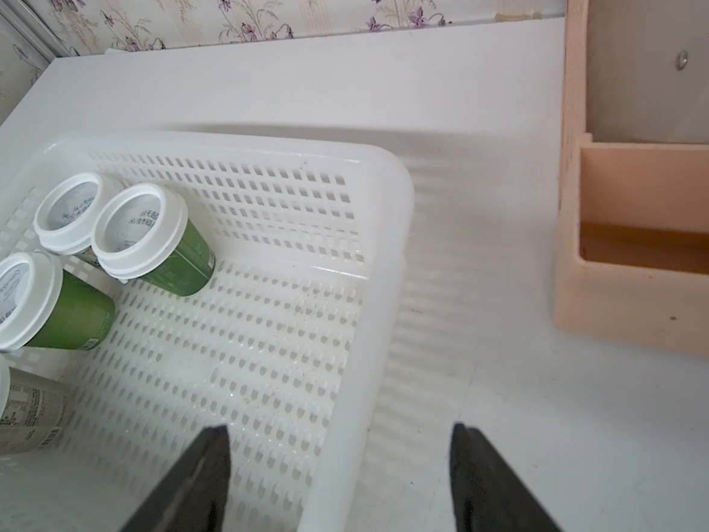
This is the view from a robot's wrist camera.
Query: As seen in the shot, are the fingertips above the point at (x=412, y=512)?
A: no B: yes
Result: B
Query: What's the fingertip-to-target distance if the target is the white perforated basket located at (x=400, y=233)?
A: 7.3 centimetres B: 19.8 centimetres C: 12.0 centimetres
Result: C
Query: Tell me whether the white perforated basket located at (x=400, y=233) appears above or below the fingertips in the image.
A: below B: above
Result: B
